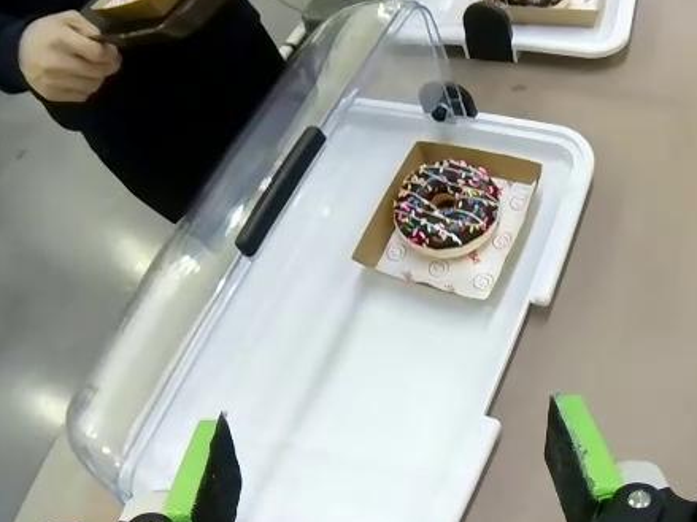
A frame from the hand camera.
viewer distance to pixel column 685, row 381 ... 38.2 centimetres.
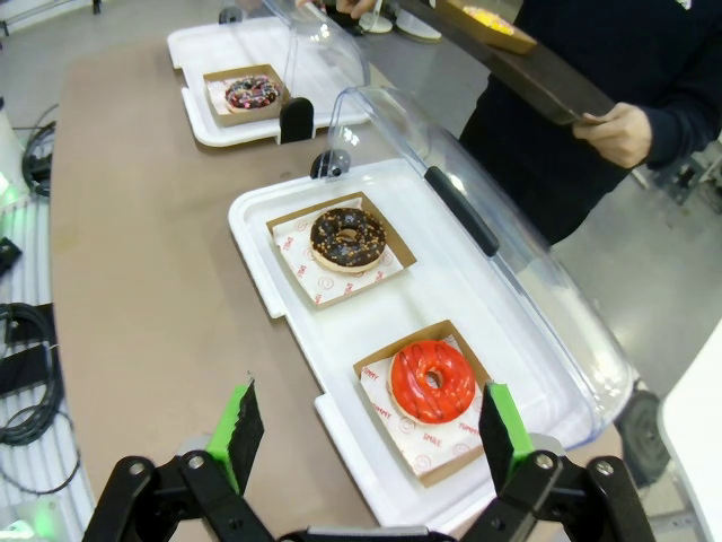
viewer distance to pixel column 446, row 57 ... 288.1 centimetres.
